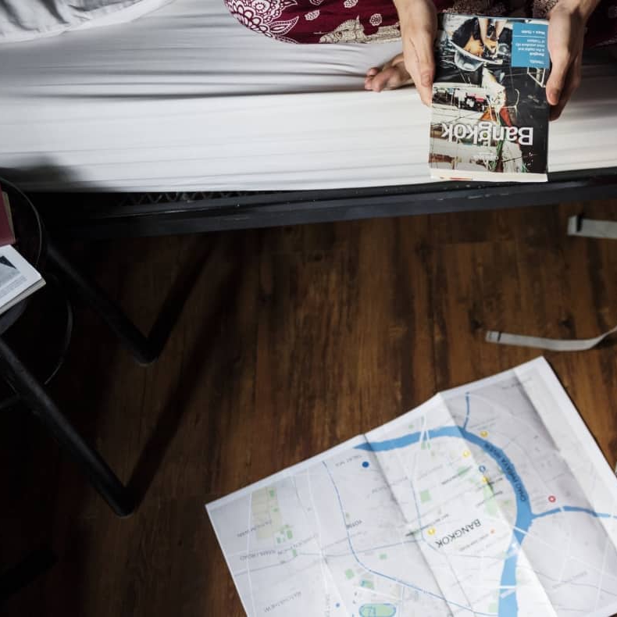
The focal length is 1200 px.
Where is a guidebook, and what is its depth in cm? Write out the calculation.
Position in the image: (489, 100)
Edges: (489, 178), (491, 18)
Size in pixels = √((491 - 489)² + (178 - 18)²) = 160 px
Physical size ≈ 19.9 cm
Depth = focal length × physical size / size in pixels = 1200 × 19.9 / 160 = 149.2 cm
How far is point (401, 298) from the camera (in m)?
1.917
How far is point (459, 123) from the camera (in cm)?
149.8
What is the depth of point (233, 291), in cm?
193.0
